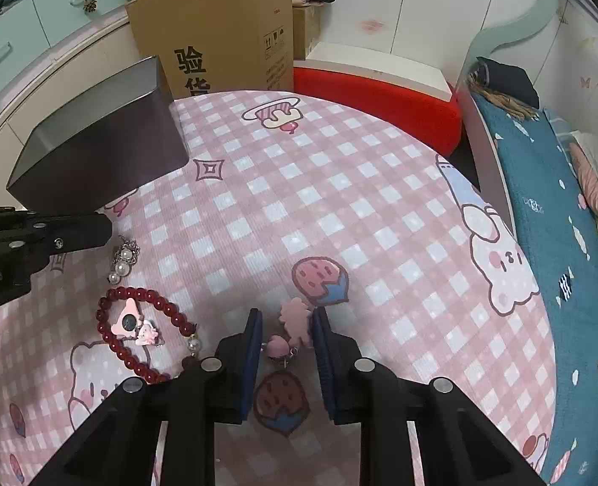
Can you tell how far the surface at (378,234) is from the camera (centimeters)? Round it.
15
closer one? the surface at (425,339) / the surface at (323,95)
surface at (425,339)
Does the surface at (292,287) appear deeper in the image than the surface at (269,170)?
No
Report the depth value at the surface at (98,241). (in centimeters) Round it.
11
